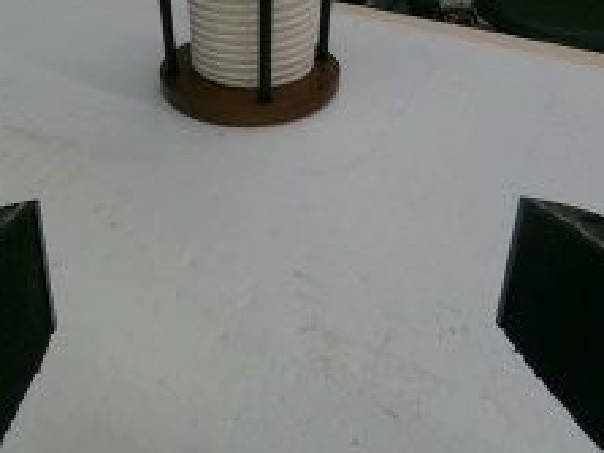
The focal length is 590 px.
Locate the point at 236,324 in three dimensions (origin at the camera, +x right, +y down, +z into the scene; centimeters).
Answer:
(-2.4, 3.6, 21.3)

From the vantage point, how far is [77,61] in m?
0.377

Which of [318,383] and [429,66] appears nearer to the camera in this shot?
[318,383]

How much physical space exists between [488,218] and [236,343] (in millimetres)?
130

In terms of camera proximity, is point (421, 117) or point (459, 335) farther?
point (421, 117)

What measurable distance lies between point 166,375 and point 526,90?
27.5 centimetres

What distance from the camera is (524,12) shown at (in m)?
1.058

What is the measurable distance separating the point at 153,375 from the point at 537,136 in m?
0.237

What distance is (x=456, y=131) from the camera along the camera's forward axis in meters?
0.325

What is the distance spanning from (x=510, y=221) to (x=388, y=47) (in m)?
0.182

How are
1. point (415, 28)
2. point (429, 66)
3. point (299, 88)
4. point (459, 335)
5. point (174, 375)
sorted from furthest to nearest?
1. point (415, 28)
2. point (429, 66)
3. point (299, 88)
4. point (459, 335)
5. point (174, 375)

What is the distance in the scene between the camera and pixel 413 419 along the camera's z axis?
18.9 centimetres

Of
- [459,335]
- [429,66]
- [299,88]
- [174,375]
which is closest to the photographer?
[174,375]

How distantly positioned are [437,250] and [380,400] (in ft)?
0.262

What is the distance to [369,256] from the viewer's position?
246mm

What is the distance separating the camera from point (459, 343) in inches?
8.43

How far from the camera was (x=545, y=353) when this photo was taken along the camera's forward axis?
103 millimetres

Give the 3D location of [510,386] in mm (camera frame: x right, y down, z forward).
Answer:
(68, 53, 201)

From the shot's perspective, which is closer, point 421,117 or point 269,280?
point 269,280

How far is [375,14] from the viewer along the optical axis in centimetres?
45.0

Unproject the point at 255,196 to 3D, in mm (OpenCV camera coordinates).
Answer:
(-22, -14, 273)

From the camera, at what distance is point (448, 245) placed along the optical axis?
0.254 metres

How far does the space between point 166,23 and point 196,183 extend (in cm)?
10.5
